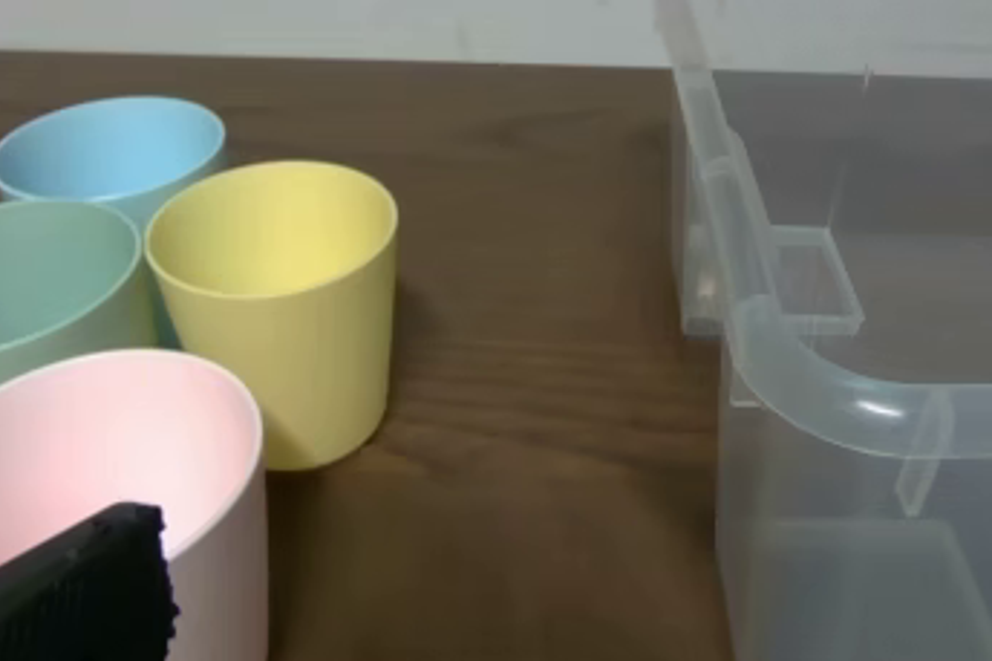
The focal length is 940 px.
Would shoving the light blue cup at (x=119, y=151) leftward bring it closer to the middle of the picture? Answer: No
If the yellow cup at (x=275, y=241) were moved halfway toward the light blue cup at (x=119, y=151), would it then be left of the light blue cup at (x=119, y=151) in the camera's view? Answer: No
